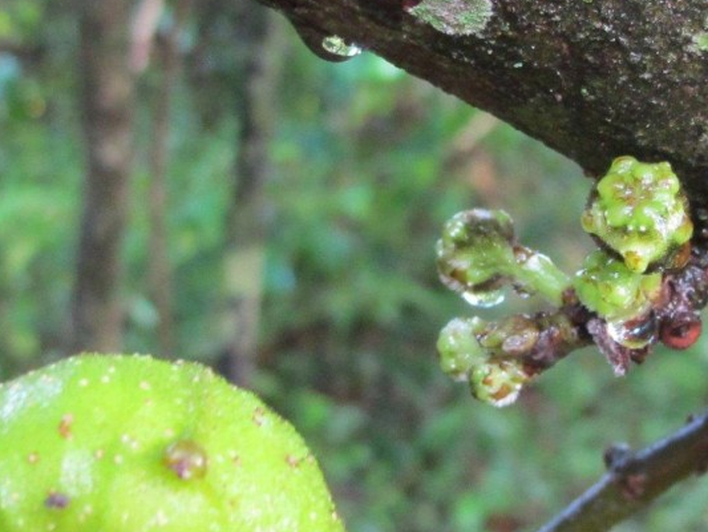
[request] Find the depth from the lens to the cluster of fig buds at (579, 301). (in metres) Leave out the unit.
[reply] 0.153
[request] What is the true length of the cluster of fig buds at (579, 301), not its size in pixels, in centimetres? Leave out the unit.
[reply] 2.1
